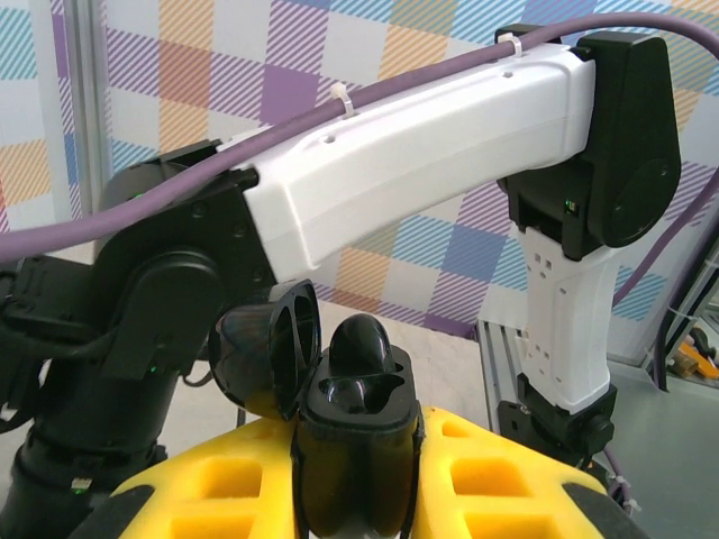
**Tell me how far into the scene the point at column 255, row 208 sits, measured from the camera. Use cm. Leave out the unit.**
17.0

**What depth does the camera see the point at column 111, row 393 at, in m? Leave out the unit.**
0.187

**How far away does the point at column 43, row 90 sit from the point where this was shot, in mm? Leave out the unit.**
666

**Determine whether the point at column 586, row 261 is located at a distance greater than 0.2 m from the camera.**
Yes.

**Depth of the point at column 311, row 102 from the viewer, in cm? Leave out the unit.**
69.3

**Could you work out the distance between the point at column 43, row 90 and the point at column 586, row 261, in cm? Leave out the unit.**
78.0

